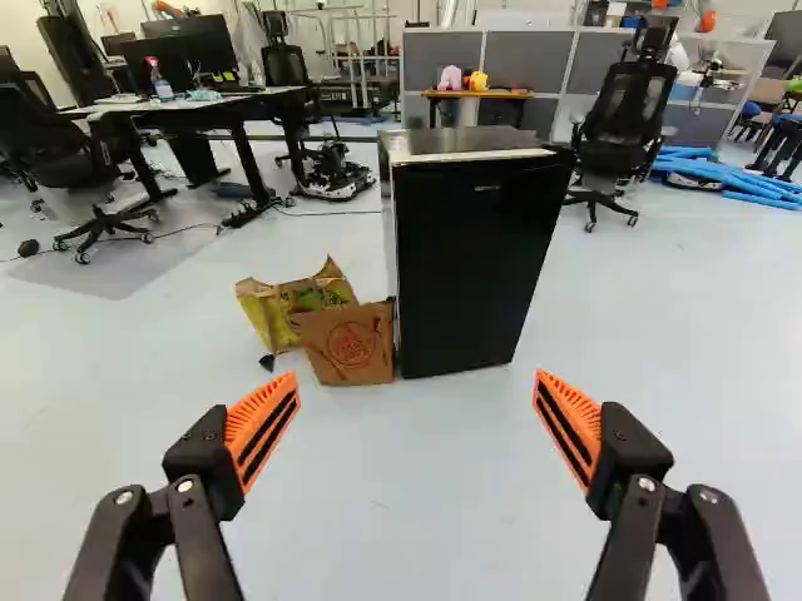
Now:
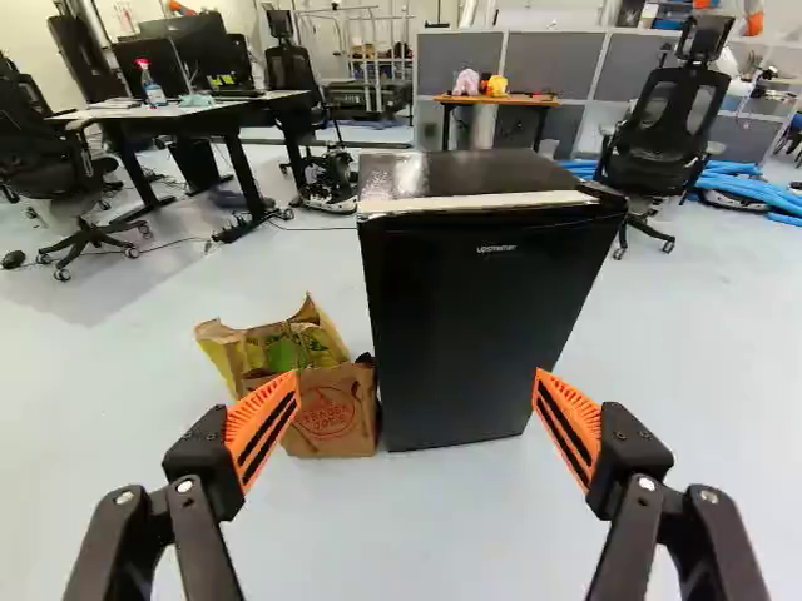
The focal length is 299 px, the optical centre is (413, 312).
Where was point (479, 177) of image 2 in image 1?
[472, 143]
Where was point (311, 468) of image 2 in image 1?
[340, 395]
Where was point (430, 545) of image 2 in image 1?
[442, 437]
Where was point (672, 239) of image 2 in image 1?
[635, 214]
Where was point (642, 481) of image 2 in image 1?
on the gripper
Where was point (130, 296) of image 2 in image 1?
[153, 274]
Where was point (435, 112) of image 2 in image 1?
[421, 106]
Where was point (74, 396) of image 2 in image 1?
[119, 353]
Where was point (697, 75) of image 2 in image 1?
[648, 68]
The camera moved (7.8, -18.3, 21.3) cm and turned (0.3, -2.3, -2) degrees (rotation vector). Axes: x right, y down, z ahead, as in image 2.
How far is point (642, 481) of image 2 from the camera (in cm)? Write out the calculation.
Match in image 1: it moves with the camera, so can't triangulate
Depth: about 10.5 cm
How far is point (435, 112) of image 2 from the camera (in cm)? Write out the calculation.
Match in image 1: (421, 106)
Lens distortion: small
Corrected for the turn = (421, 106) rotated by (-0.3, 2.3, 2) degrees = (440, 108)
Disparity in x = 440 - 435 = 5 px, too small to triangulate
Depth: about 303.4 cm
